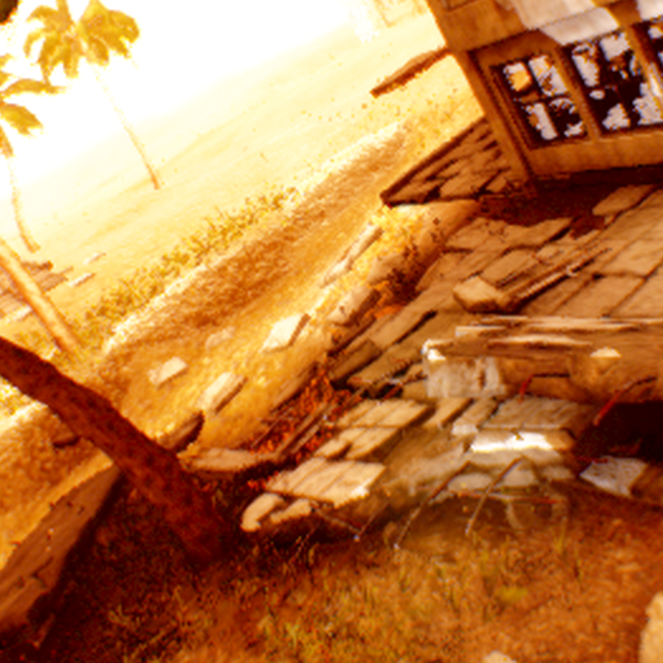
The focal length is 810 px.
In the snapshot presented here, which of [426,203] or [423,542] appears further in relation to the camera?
[426,203]

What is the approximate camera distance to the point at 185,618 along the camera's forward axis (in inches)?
310

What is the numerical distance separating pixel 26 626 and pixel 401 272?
311 inches

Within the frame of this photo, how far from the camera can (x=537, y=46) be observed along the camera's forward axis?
11432 millimetres

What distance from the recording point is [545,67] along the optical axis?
21.9m

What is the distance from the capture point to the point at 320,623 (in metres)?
6.39

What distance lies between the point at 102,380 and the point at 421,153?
9940 mm

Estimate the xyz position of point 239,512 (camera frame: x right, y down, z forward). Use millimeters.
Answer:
(-998, 1858, 9043)

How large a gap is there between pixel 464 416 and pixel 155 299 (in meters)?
15.4

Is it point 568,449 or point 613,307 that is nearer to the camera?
point 568,449

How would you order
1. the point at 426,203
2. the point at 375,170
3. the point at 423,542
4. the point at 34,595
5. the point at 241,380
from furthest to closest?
the point at 375,170
the point at 426,203
the point at 241,380
the point at 34,595
the point at 423,542

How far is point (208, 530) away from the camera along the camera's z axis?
867 cm

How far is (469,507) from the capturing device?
7.25 metres

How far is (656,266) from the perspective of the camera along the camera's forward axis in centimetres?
928

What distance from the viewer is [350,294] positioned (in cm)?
1528

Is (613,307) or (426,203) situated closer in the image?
(613,307)

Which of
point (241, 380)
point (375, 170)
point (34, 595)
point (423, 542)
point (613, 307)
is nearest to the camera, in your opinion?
point (423, 542)

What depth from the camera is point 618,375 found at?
5.37 m

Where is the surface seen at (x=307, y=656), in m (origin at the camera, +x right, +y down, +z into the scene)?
(-0.17, 2.15, 5.90)

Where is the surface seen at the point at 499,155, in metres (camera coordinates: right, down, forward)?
(3.47, -3.72, 16.44)

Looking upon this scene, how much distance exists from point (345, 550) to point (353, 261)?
1048cm

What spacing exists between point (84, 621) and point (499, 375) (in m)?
6.88

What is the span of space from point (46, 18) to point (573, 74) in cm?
3800
